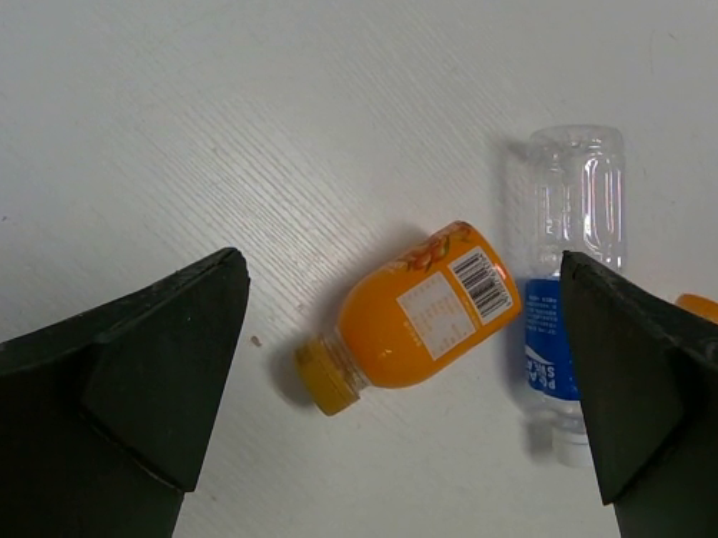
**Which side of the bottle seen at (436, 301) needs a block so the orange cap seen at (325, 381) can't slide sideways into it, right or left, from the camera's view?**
left

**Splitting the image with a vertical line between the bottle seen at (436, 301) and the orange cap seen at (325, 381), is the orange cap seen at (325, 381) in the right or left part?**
left

